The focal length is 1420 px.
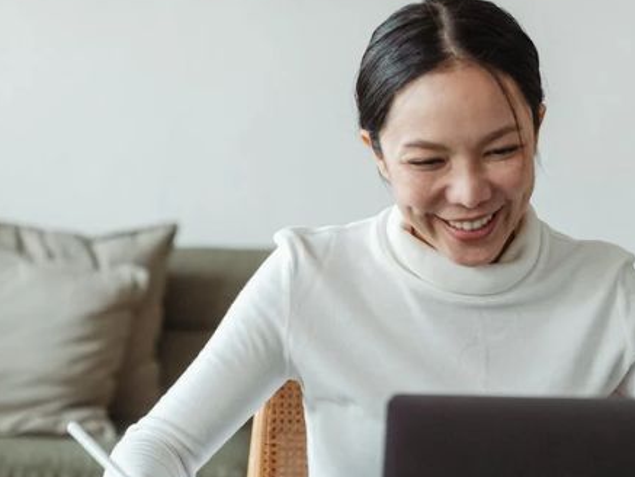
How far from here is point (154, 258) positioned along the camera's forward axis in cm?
317

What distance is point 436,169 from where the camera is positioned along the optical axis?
1.46 metres

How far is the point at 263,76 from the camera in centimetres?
347

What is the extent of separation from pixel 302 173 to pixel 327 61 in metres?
0.28

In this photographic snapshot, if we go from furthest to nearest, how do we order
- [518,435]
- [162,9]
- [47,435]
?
[162,9] → [47,435] → [518,435]

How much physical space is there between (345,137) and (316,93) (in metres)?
0.13

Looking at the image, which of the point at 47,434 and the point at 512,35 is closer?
the point at 512,35

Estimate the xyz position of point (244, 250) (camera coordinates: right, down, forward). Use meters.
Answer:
(-0.17, 0.03, 3.29)

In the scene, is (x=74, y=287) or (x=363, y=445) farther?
(x=74, y=287)

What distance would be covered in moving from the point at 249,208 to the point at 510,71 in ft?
6.74

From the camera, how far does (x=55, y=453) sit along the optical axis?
2.80 metres

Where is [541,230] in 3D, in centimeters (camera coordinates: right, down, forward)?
(25, -1, 159)

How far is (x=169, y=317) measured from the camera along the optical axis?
3.27m

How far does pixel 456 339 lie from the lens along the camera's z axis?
5.01 feet

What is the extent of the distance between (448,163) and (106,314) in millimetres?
1707

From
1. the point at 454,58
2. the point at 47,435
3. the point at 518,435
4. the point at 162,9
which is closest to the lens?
the point at 518,435

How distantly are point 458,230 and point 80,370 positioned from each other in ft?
5.45

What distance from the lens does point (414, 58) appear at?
4.83ft

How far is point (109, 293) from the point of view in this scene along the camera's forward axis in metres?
3.04

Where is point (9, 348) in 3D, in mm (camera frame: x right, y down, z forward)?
(-660, 235, 3034)

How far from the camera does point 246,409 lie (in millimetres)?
1533

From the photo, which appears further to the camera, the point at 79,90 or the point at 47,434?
the point at 79,90

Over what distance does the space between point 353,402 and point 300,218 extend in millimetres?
1969
